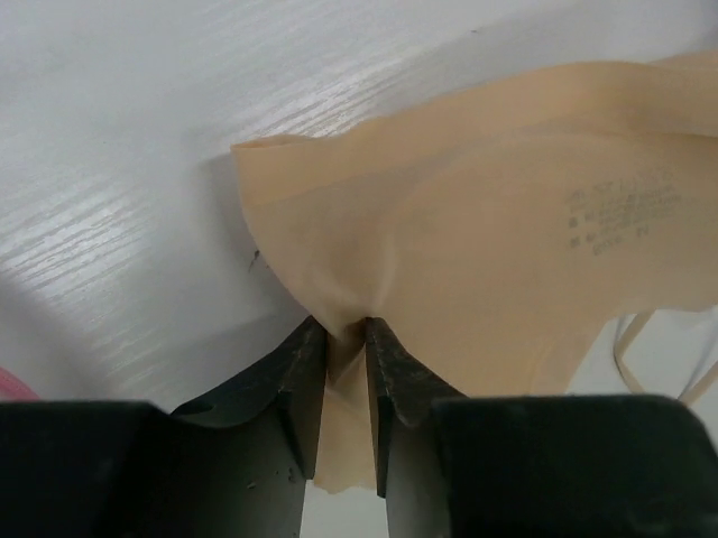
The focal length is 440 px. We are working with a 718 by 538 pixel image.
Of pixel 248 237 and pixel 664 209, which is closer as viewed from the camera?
pixel 248 237

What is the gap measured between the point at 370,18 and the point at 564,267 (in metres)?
0.12

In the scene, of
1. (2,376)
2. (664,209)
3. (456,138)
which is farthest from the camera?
(664,209)

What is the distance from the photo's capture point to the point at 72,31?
0.381 feet

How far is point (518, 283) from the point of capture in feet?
0.59

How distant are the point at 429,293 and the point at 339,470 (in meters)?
0.08

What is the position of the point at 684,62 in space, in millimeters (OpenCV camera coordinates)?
(151, -100, 203)

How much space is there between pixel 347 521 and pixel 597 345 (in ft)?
0.48

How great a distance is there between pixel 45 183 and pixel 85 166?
1.1 cm

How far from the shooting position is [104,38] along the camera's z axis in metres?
0.12

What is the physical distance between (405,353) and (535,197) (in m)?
0.10

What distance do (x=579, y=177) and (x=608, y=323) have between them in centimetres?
8.2

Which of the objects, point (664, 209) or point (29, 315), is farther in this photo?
point (664, 209)

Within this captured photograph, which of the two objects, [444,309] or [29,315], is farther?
[444,309]

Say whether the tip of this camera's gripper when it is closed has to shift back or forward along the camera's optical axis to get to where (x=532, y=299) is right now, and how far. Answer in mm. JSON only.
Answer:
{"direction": "forward", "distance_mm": 35}

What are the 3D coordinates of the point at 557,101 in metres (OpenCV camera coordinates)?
(0.079, -0.070, 0.176)

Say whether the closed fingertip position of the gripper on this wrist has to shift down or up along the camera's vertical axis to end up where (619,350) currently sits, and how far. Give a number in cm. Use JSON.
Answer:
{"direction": "down", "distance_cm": 2.3}

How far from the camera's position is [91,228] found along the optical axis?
12.6 centimetres

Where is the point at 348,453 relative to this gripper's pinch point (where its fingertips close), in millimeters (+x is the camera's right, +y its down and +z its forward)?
(1, 51, 15)

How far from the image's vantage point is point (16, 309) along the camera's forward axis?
122 mm

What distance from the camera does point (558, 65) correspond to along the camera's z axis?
0.17 metres

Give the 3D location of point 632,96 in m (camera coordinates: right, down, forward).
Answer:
(0.116, -0.076, 0.186)

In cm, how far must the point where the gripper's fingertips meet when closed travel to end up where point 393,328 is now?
2.3

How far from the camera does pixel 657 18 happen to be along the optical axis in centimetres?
19.9

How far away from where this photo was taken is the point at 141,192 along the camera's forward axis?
5.10 inches

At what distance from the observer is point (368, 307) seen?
0.15 m

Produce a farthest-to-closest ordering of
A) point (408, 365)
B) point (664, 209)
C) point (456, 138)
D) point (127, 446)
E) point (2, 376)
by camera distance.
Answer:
1. point (664, 209)
2. point (456, 138)
3. point (2, 376)
4. point (408, 365)
5. point (127, 446)
